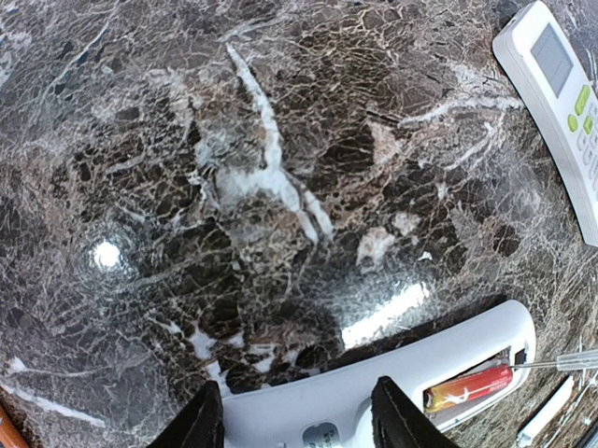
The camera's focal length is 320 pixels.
Check whether the distance from the camera to pixel column 215, row 184 is below 4 cm.
A. No
B. Yes
A.
Depth to pixel column 78, row 28, please.
A. 3.6 cm
B. 7.9 cm
B.
Tell me if pixel column 237, row 133 is beyond 5.1 cm from the camera.
A. Yes
B. No
A.
